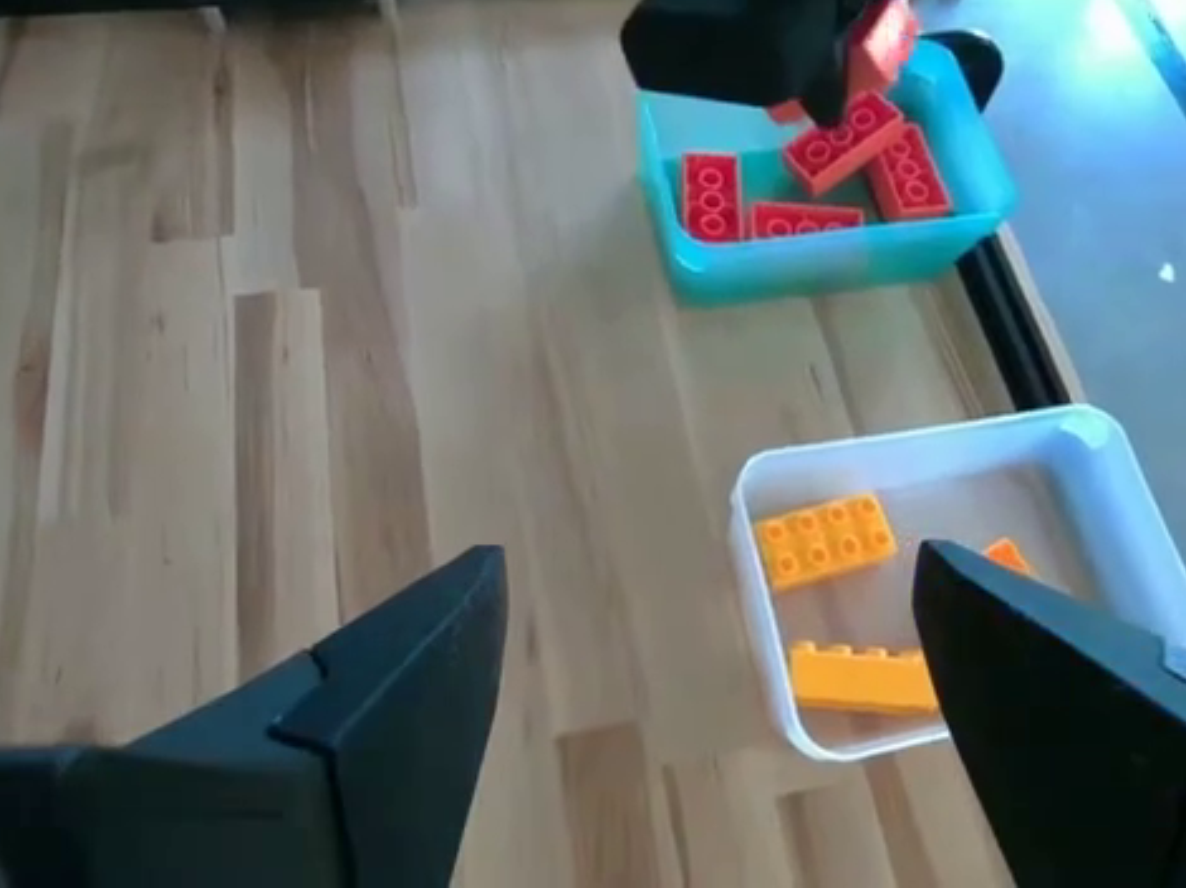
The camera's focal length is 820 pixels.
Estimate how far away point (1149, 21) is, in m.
1.89
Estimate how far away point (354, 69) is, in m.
0.50
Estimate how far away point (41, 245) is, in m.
0.43
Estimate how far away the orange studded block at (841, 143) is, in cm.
46.8
